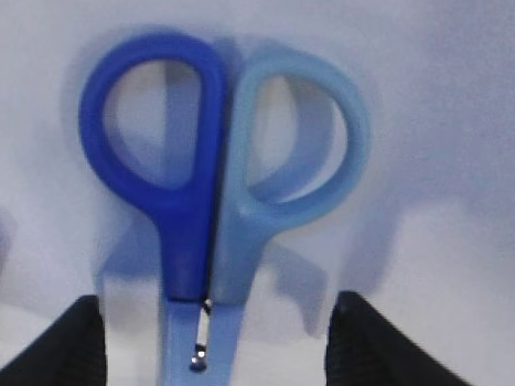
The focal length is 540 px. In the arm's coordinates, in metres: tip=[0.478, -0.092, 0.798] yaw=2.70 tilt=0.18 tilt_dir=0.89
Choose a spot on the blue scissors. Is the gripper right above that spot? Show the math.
Blue scissors: at (214, 227)
Spot straight below the gripper: (213, 309)
Error right in the image ≈ 0.000 m
Error up in the image ≈ 0.022 m
Image right, in the arm's axes = (cos(yaw), sin(yaw)) = (cos(2.70), sin(2.70)) = (-0.904, 0.427)
Image up, in the arm's axes = (-sin(yaw), cos(yaw)) = (-0.427, -0.904)
Move = error right × image right + error up × image up = 0.000 × (-0.904, 0.427) + 0.022 × (-0.427, -0.904) = (-0.009, -0.020) m
Target = tip + move = (0.478, -0.092) + (-0.009, -0.020) = (0.469, -0.112) m
Length of the move = √((-0.009)² + (-0.020)²) = 0.022 m
Lined up (within 0.02 m)? 0.022 ≥ 0.02, so no
